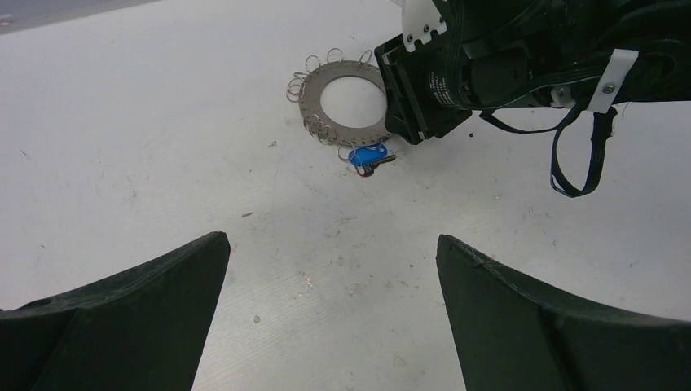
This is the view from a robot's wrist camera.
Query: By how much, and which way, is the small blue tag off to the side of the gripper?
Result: right: 32mm
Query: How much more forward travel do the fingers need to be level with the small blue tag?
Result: 228mm
